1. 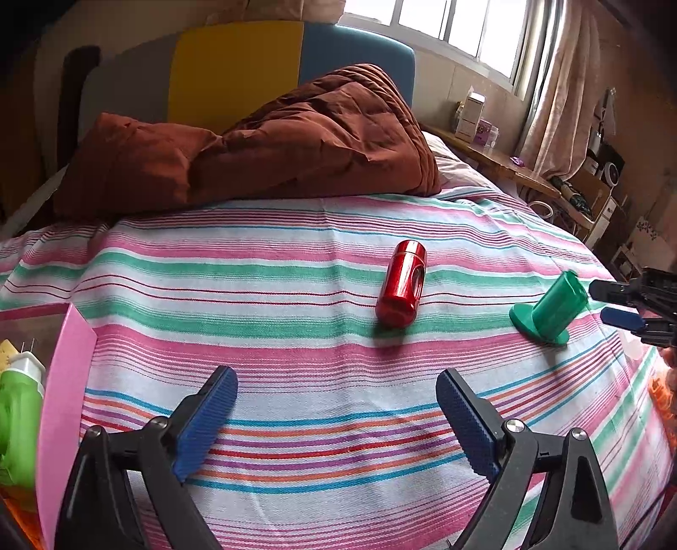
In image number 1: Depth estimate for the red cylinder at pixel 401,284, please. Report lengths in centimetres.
Depth: 14.9cm.
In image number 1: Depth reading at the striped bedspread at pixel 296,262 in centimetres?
About 17.7cm.
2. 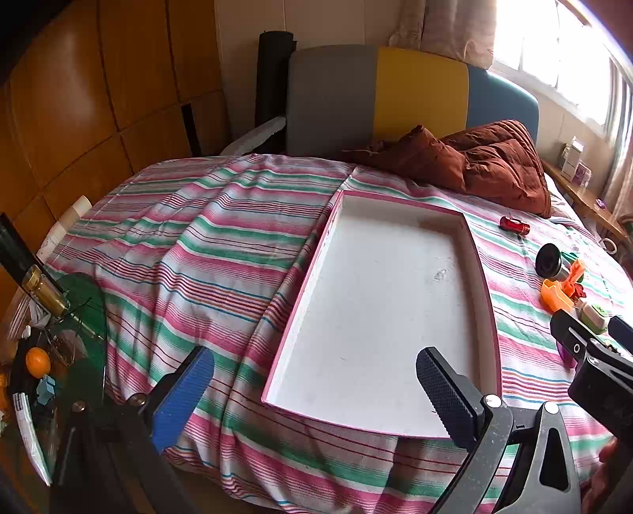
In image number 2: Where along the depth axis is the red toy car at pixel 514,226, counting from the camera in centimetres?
32.4cm, roughly.
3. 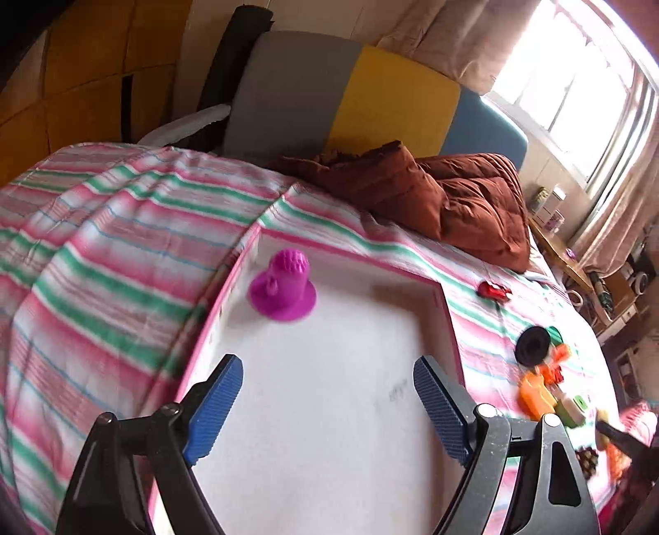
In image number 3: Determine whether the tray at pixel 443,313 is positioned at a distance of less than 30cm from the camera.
yes
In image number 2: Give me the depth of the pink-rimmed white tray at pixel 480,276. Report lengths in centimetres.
22.6cm from the camera.
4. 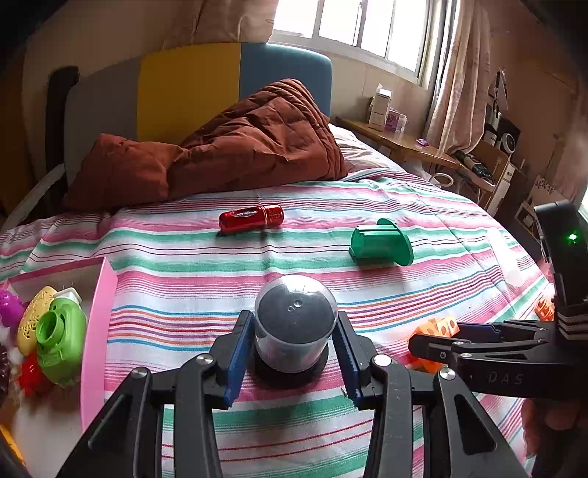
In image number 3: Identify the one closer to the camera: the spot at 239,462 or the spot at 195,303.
the spot at 239,462
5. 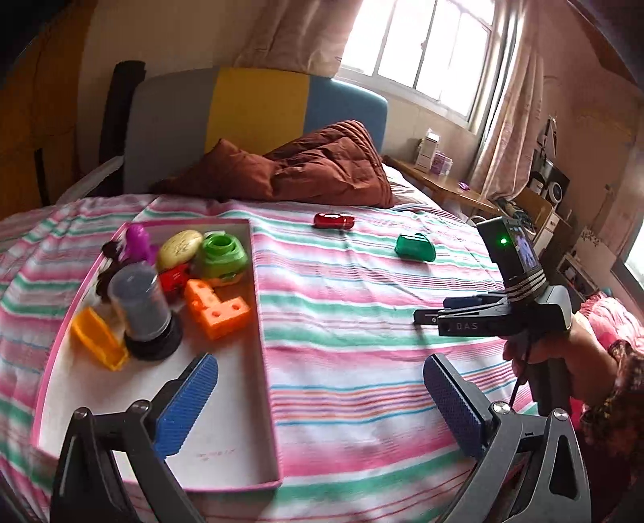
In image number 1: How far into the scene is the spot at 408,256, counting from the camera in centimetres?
Its depth is about 16.7cm.
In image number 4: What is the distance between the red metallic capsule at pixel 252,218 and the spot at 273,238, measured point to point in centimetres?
The distance is about 3.3cm.
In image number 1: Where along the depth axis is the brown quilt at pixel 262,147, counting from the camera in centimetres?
I'd estimate 19.8cm.
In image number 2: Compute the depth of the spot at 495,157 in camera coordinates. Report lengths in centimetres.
About 41.5cm.
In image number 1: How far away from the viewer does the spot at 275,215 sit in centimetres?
Maybe 21.4cm.
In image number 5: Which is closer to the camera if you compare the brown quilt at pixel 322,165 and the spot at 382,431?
That would be the spot at 382,431.
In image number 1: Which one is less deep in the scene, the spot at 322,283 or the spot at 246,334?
The spot at 246,334.
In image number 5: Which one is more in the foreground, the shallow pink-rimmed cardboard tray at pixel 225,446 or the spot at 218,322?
It looks like the shallow pink-rimmed cardboard tray at pixel 225,446 is nearer.
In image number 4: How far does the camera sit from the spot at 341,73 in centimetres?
Approximately 90.1cm.
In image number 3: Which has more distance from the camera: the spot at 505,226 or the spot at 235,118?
Looks like the spot at 235,118.
